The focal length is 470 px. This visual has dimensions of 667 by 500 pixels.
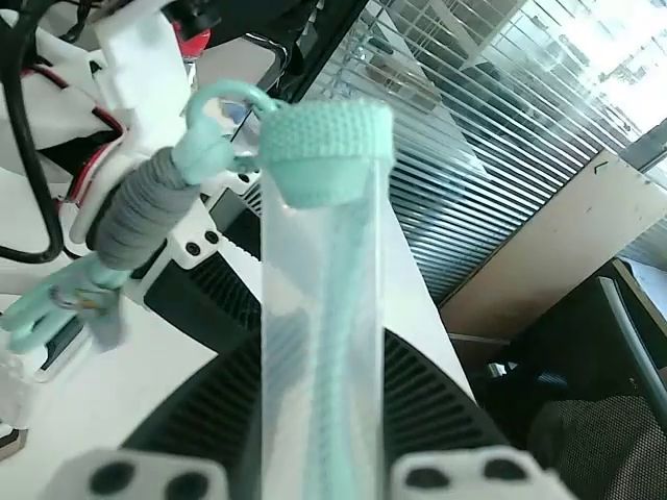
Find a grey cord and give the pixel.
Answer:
[141, 224]

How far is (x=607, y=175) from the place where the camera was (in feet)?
3.83

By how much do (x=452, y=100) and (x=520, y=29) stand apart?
178mm

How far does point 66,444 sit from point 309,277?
1.048 ft

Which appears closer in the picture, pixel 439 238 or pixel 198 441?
pixel 198 441

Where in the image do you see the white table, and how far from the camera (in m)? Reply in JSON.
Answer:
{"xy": [105, 396], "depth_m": 0.359}

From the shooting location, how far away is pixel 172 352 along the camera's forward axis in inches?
16.18

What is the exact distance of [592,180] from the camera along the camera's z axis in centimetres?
117.5

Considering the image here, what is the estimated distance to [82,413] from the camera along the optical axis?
344 millimetres

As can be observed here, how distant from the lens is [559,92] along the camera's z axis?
40.84 inches

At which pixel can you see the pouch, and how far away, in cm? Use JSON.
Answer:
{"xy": [322, 271], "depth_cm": 9.9}

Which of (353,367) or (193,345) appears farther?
(193,345)

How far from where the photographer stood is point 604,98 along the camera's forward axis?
1067mm

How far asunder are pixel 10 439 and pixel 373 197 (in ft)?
1.07

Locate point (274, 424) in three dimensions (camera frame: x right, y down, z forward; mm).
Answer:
(-15, 37, 99)

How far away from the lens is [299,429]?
0.10 m

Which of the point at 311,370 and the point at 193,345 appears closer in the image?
the point at 311,370

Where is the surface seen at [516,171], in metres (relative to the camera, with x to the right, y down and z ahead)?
(0.430, -0.198, 1.181)

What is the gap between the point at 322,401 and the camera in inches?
3.96
